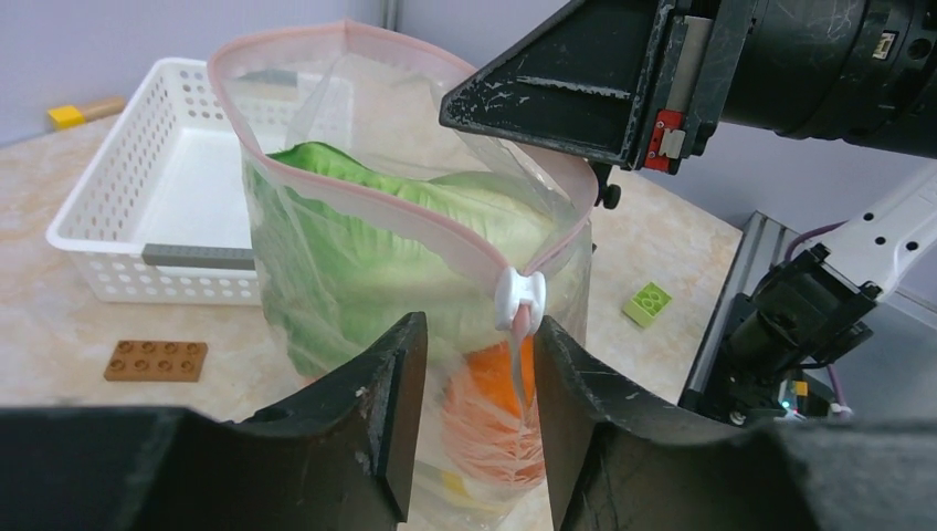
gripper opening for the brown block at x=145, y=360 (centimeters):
3
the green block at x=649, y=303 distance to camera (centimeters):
52
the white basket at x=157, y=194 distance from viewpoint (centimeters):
50
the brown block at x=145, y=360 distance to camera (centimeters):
37
